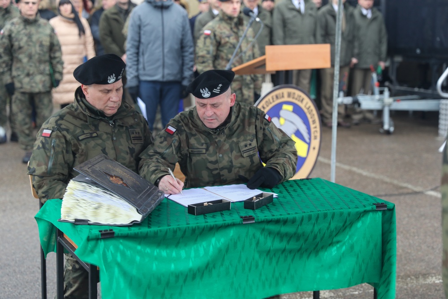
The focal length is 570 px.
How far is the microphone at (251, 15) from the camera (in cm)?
523.4
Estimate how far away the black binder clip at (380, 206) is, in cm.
267.4
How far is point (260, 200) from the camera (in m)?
2.59
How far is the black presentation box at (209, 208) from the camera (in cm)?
249.2
